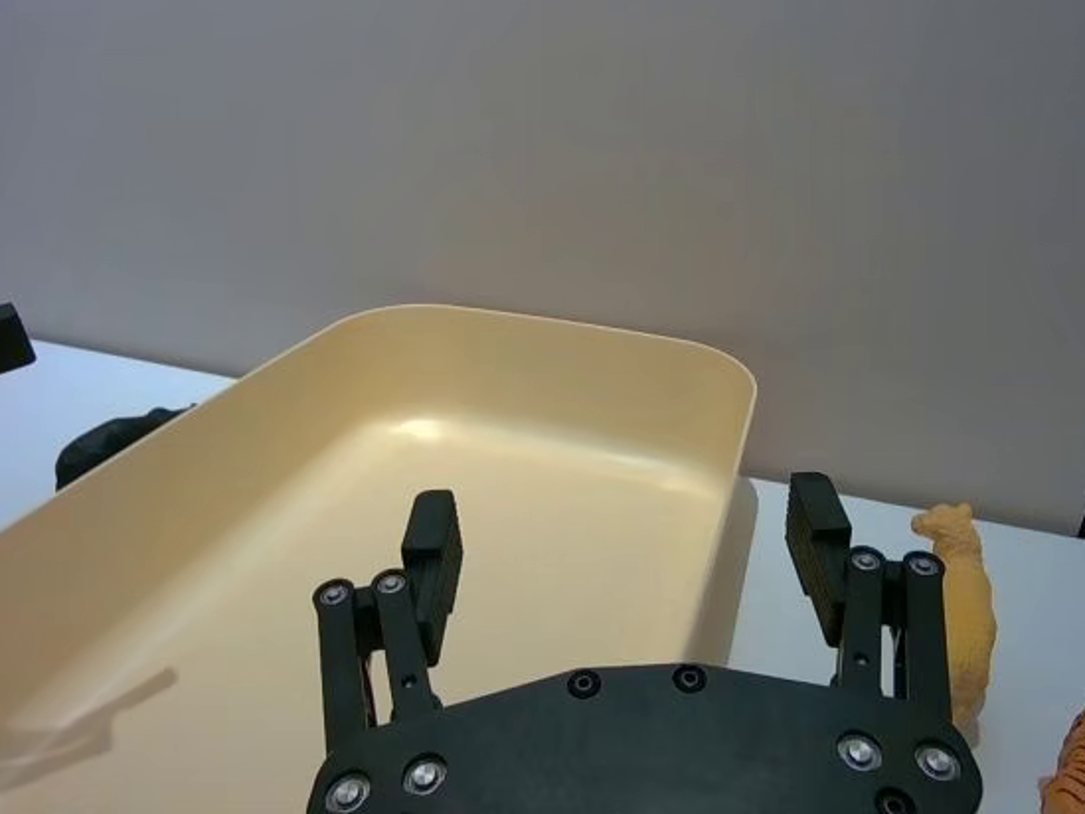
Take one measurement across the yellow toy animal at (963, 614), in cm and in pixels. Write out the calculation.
Physical size ≈ 7.9 cm
Endpoints: (940, 504), (983, 703)
Size in pixels = sqrt((983 - 940)^2 + (703 - 504)^2) = 204 px
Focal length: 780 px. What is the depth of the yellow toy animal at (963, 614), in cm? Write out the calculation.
Distance from the camera = focal length * physical size / size in pixels = 780 * 7.9 / 204 = 30.2 cm
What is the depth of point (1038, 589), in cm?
37.8
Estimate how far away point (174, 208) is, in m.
0.509
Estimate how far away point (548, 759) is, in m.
0.096
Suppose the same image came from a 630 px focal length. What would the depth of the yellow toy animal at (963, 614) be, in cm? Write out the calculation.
Distance from the camera = focal length * physical size / size in pixels = 630 * 7.9 / 204 = 24.4 cm
